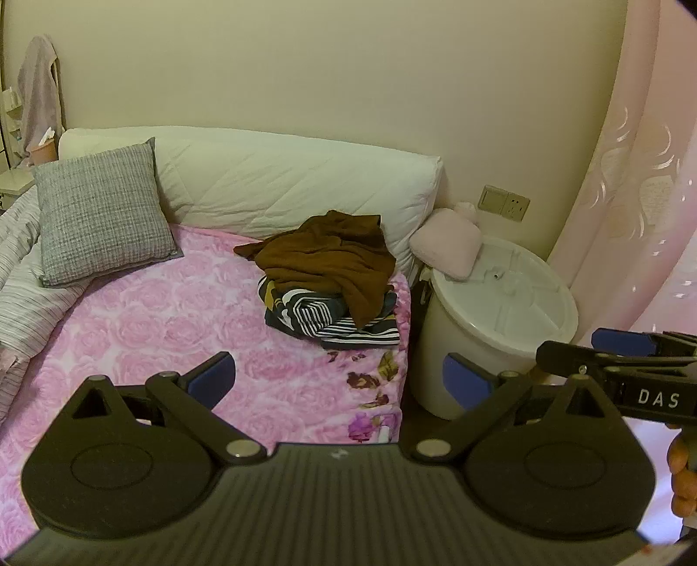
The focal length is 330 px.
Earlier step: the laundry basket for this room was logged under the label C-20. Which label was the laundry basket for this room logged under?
C-20
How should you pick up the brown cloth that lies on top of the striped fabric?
Pinch a loose fold of the brown cloth and lift it slowly so the striped fabric beneath isn't dragged along.
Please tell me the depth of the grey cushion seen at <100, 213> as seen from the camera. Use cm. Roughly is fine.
69 cm.
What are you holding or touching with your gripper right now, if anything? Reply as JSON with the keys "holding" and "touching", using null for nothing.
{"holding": null, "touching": null}
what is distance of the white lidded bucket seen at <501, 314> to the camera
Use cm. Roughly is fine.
78 cm.
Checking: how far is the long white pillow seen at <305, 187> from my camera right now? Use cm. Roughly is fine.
85 cm.
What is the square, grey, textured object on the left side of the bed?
A pillow
